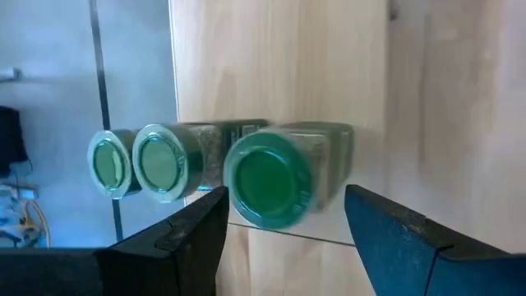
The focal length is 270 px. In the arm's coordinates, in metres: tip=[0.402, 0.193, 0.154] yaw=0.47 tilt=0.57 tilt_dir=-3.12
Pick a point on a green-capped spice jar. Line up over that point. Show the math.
Green-capped spice jar: pixel (179, 150)
Going straight down, the gripper lands at: (289, 196)
Offset right in the picture ≈ -0.064 m
Offset up in the picture ≈ 0.015 m
Picture right, in the arm's axes = (cos(yaw), sin(yaw)) = (cos(0.47), sin(0.47)) = (0.892, 0.453)
Picture up, in the arm's axes = (-sin(yaw), cos(yaw)) = (-0.453, 0.892)
Move = offset right · picture right + offset up · picture up = -0.064 · (0.892, 0.453) + 0.015 · (-0.453, 0.892) = (-0.064, -0.016) m
Target = tip + move = (0.402, 0.193) + (-0.064, -0.016) = (0.338, 0.177) m
Length of the move = √((-0.064)² + (-0.016)²) = 0.066 m
Lined up to begin with (within 0.02 m)? 0.066 ≥ 0.02, so no
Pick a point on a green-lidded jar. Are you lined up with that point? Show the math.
Green-lidded jar: pixel (110, 146)
Going straight down, the gripper lands at: (289, 196)
Offset right in the picture ≈ -0.119 m
Offset up in the picture ≈ 0.016 m
Picture right, in the arm's axes = (cos(yaw), sin(yaw)) = (cos(0.47), sin(0.47)) = (0.892, 0.453)
Picture up, in the arm's axes = (-sin(yaw), cos(yaw)) = (-0.453, 0.892)
Move = offset right · picture right + offset up · picture up = -0.119 · (0.892, 0.453) + 0.016 · (-0.453, 0.892) = (-0.113, -0.040) m
Target = tip + move = (0.402, 0.193) + (-0.113, -0.040) = (0.289, 0.153) m
Length of the move = √((-0.113)² + (-0.040)²) = 0.120 m
Lined up (within 0.02 m)? 0.120 ≥ 0.02, so no
